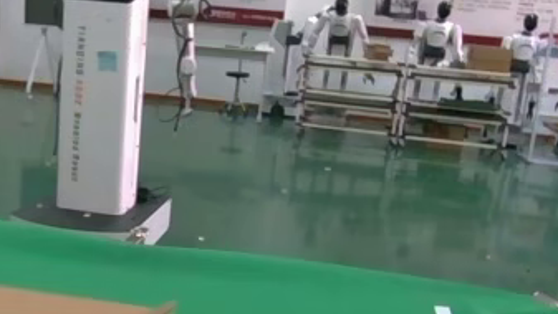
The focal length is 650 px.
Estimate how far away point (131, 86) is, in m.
2.551
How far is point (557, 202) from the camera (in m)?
4.391
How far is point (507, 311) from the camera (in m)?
0.715
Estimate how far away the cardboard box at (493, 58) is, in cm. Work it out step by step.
Actual size ≈ 34.9 cm
Edge pixels: (467, 57), (510, 60)
Size in the image = √((510 - 467)² + (60 - 57)²) = 43 px
Distance = focal length · actual size / size in the image = 650 · 34.9 / 43 = 527.6 cm
